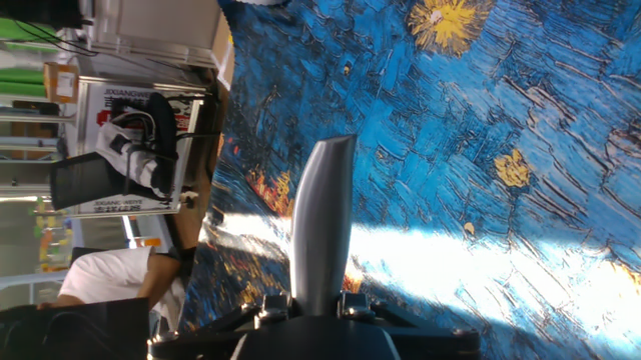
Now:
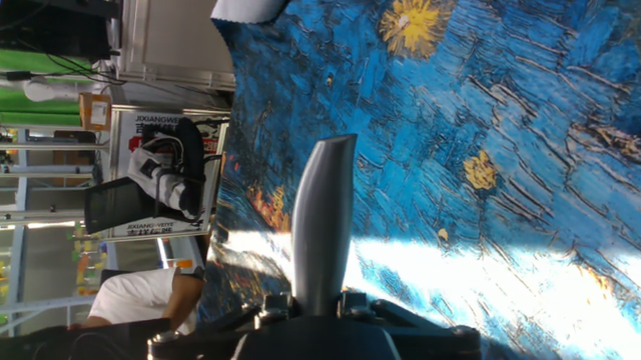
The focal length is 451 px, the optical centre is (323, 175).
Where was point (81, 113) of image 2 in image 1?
[46, 84]
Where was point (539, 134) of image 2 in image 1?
[577, 138]
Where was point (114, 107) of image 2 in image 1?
[82, 79]
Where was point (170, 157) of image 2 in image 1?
[140, 133]
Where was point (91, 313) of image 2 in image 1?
[62, 292]
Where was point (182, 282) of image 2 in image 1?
[158, 262]
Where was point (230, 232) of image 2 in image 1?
[226, 215]
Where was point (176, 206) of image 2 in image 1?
[147, 184]
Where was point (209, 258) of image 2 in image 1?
[202, 240]
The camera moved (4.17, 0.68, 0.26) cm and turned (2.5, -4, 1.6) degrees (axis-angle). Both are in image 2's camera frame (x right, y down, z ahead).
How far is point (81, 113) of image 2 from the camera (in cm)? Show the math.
In image 1: (46, 84)
Lens distortion: small
With the camera's turn undone = (46, 84) rotated by (-2.5, 4, -1.6) degrees = (87, 114)
Shift in x = 87 − 81 = 6 px, too small to triangulate
Estimated depth ≈ 291.3 cm
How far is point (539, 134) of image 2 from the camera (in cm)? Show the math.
In image 1: (577, 138)
Lens distortion: small
With the camera's turn undone = (577, 138) rotated by (-2.5, 4, -1.6) degrees = (618, 149)
Shift in x = 618 − 539 = 79 px
Pixels from centre = 618 − 323 = 295 px
Depth = (focal length × move right − pixels from centre × move ahead) ÷ shift = (451 × 4.17 − 295 × 0.26) ÷ 79 = (1880.67 − 76.7) ÷ 79 = 1803.97 ÷ 79 = 22.8 cm
